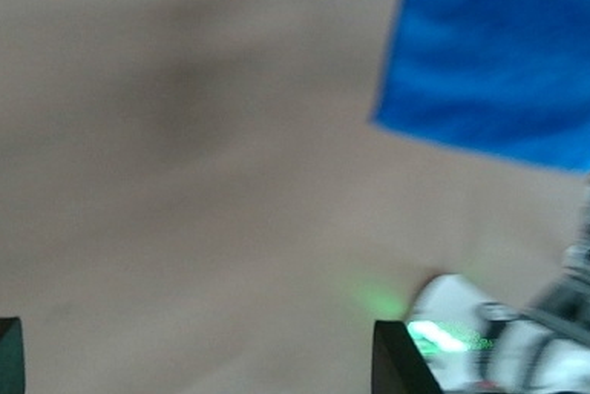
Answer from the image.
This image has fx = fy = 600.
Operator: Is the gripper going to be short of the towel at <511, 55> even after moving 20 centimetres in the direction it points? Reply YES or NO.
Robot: YES
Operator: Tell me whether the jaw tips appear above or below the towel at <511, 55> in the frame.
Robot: below
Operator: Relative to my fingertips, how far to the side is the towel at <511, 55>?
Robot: right 22.7 centimetres
